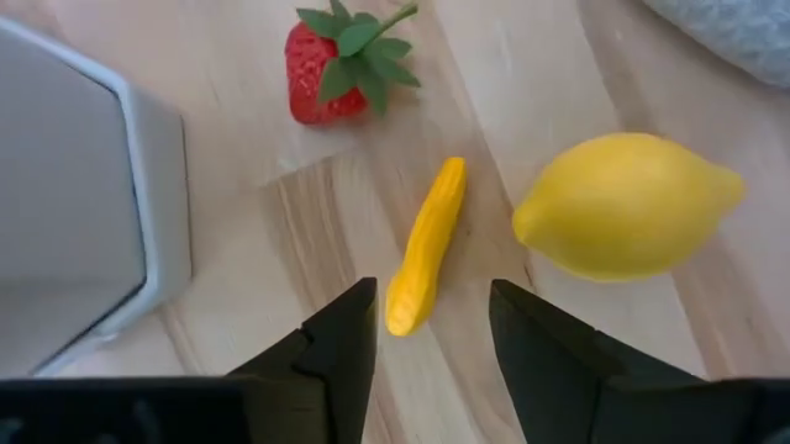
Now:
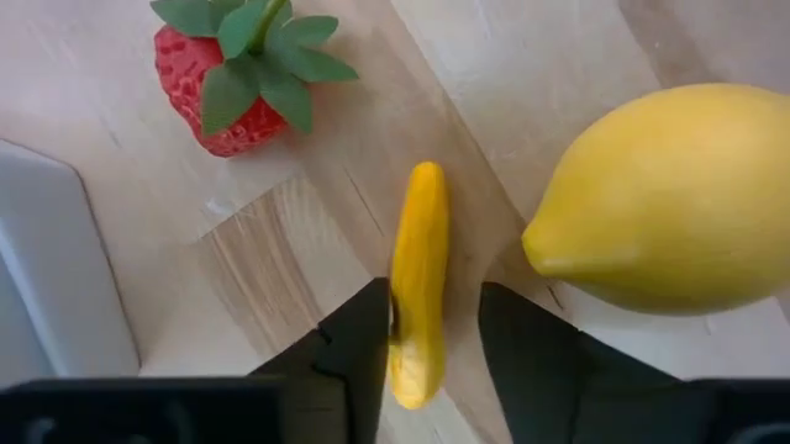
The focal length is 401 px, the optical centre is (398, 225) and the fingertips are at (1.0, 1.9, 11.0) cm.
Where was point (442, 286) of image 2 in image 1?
[446, 247]
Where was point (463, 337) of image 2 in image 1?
[450, 288]
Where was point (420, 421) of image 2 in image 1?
[406, 350]
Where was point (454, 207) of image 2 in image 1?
[466, 193]
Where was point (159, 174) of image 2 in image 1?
[246, 129]
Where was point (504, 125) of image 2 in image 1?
[509, 140]
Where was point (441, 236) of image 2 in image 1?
[455, 209]
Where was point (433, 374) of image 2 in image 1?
[423, 309]
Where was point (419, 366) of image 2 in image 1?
[413, 300]
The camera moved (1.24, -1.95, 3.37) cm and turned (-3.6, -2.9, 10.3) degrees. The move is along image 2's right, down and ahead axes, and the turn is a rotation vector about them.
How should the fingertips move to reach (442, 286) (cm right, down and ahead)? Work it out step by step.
Same point in image 1: (446, 247)
Lens distortion: small
With the camera's turn undone = (446, 247) rotated by (3.6, 2.9, -10.3) degrees = (468, 211)
Shift in y = 211 - 286 = -75 px
Pixels from centre = 211 - 225 = -14 px
Depth = (focal length * move down - pixels from centre * move ahead) / shift = (401 * (-1.95) - (-14) * 3.37) / (-75) = (-781.95 - (-47.18)) / (-75) = -734.77 / (-75) = 9.8 cm
Right of the camera = (x - centre x) * depth / focal length = (442 - 398) * 9.8 / 401 = 1.1 cm
Down from the camera = (y - centre y) * depth / focal length = (286 - 225) * 9.8 / 401 = 1.5 cm
Offset = (right, down, depth) - fingertips = (1.1, 1.5, 9.8) - (1.0, 1.9, 11.0) = (0.1, -0.4, -1.2) cm
Is that point where the fingertips would close? yes
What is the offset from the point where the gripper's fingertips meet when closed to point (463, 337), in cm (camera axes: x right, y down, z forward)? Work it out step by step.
Same point in image 1: (450, 288)
Lens distortion: small
With the camera's turn undone = (450, 288) rotated by (3.6, 2.9, -10.3) degrees = (478, 251)
Shift in y = 251 - 337 = -86 px
Pixels from centre = 251 - 225 = 26 px
Depth = (focal length * move down - pixels from centre * move ahead) / shift = (401 * (-1.95) - 26 * 3.37) / (-86) = (-781.95 - 87.62) / (-86) = -869.57 / (-86) = 10.1 cm
Right of the camera = (x - centre x) * depth / focal length = (463 - 398) * 10.1 / 401 = 1.6 cm
Down from the camera = (y - centre y) * depth / focal length = (337 - 225) * 10.1 / 401 = 2.8 cm
Offset = (right, down, depth) - fingertips = (1.6, 2.8, 10.1) - (1.0, 1.9, 11.0) = (0.6, 0.9, -0.9) cm
Is that point where the fingertips would close? yes
